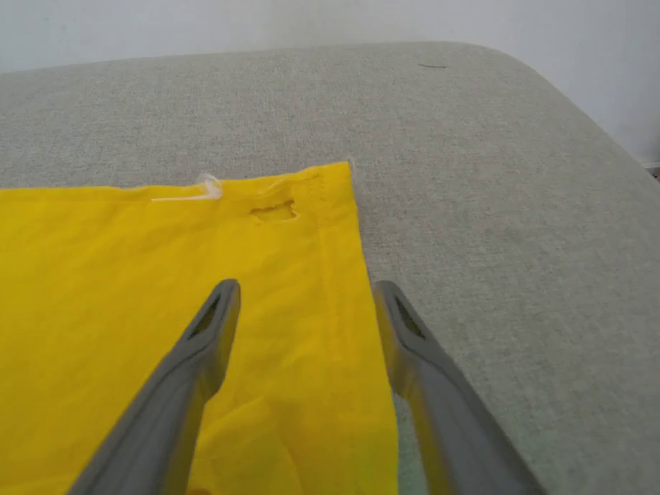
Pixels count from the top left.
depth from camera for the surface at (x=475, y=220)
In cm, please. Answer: It's 16.5 centimeters away.
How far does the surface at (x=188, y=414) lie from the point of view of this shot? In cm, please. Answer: Its depth is about 6.6 centimeters.
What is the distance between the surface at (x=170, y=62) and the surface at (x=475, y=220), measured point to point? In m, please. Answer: Somewhere around 0.252 meters.
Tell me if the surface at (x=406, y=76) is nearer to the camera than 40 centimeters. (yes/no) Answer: Yes
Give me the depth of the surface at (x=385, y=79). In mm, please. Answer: 252 millimeters or so.
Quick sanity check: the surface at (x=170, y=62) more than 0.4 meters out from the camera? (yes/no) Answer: No
